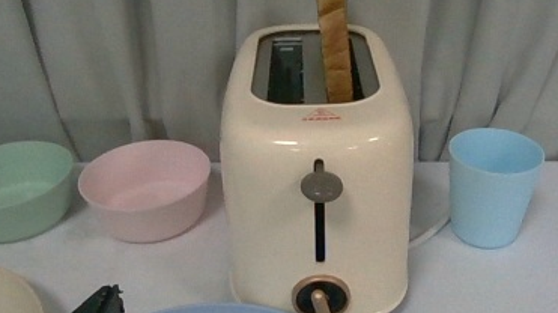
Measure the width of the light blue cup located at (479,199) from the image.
Close to 0.066 metres.

